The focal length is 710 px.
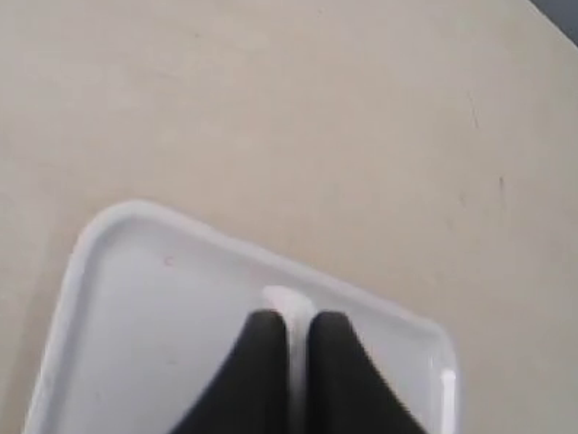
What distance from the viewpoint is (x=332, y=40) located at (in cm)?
40.7

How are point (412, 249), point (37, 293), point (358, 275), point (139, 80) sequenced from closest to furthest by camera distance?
point (37, 293), point (139, 80), point (358, 275), point (412, 249)

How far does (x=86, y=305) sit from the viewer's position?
0.271 m

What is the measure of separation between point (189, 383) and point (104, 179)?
9.1cm

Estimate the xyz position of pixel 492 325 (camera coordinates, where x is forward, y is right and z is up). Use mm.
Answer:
(488, 137, -72)

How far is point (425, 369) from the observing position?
1.386ft

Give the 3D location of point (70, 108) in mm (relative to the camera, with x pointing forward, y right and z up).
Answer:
(280, -85, 43)

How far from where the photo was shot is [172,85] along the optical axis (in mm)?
318

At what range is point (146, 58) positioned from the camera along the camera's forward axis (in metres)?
0.309

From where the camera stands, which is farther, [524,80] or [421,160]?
[524,80]

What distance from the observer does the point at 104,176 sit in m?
0.287

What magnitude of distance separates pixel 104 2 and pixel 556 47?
480 mm

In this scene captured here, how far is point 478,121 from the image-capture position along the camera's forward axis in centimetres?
51.9

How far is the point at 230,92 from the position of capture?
343mm

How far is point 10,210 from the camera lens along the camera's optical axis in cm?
25.7

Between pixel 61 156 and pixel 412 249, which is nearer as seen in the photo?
pixel 61 156

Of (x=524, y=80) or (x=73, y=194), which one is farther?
(x=524, y=80)

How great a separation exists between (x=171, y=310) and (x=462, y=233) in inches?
9.65

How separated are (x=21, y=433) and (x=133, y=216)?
8.5 centimetres

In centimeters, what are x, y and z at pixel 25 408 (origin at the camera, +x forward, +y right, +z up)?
(25.4, -9.1, -6.6)

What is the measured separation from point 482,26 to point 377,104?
168mm

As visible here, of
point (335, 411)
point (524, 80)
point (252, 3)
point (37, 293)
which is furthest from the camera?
point (524, 80)

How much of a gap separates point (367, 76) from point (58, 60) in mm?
204
